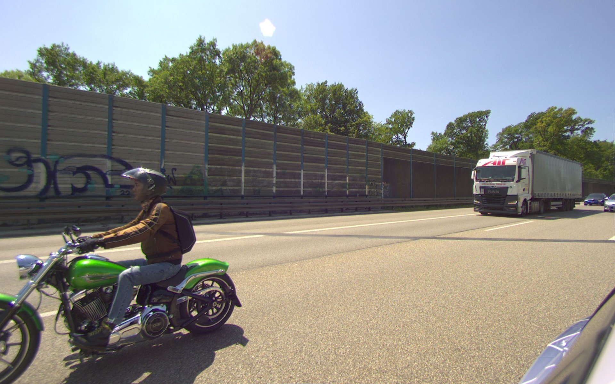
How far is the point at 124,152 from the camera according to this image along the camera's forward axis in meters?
13.0

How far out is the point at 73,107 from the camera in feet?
39.3

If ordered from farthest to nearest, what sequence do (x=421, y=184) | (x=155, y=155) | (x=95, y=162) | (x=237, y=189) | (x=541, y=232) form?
(x=421, y=184) > (x=237, y=189) > (x=155, y=155) > (x=95, y=162) > (x=541, y=232)

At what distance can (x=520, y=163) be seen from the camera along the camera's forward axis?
18.2 metres

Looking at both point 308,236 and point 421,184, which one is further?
point 421,184

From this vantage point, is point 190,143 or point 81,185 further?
point 190,143

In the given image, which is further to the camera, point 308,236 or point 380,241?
point 308,236

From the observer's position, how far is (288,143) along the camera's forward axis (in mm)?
18490

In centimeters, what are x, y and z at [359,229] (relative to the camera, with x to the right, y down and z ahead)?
(208, 149, 1182)

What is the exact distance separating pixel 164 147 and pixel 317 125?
102 feet

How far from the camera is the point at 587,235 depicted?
1116 cm

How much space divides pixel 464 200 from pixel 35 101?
31100 mm

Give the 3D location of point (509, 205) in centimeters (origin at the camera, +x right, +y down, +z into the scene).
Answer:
(1192, 96, 1842)

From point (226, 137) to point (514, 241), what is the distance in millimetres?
12715

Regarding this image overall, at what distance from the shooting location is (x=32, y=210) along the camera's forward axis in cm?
1003

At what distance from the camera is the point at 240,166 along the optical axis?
53.8 feet

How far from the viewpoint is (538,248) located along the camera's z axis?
830 centimetres

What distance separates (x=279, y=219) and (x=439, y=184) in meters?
19.9

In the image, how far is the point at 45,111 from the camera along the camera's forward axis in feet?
37.5

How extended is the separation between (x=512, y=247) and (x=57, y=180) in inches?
591

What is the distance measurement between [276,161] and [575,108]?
296ft

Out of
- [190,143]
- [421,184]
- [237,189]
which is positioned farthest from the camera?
[421,184]

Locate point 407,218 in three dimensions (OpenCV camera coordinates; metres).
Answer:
(5.52, 1.52, 16.85)
